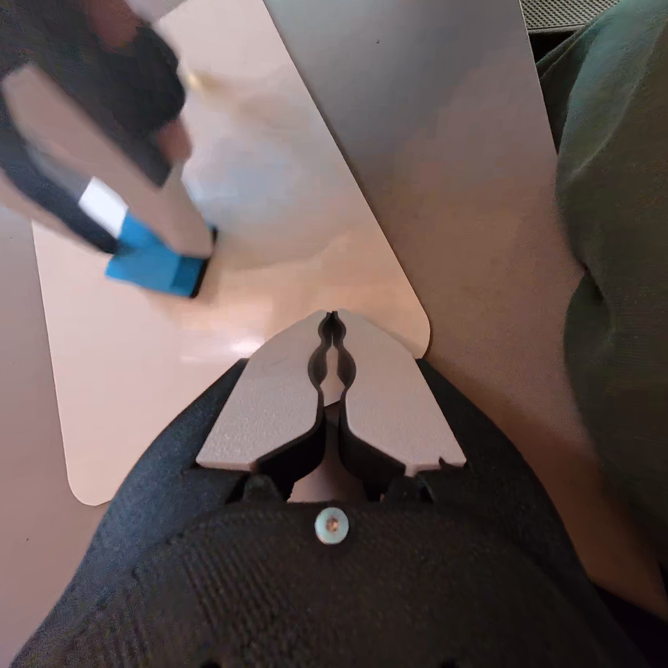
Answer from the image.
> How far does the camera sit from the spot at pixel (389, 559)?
Approximately 0.046m.
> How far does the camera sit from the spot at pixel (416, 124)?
Approximately 0.157m.
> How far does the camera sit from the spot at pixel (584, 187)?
Approximately 0.117m.
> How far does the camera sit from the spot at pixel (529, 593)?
Approximately 0.043m.
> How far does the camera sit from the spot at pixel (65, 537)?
Approximately 0.168m.
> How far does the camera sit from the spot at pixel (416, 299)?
Approximately 0.141m.
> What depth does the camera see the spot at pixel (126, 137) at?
Approximately 0.094m.
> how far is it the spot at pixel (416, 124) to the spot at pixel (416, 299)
Approximately 0.101m.
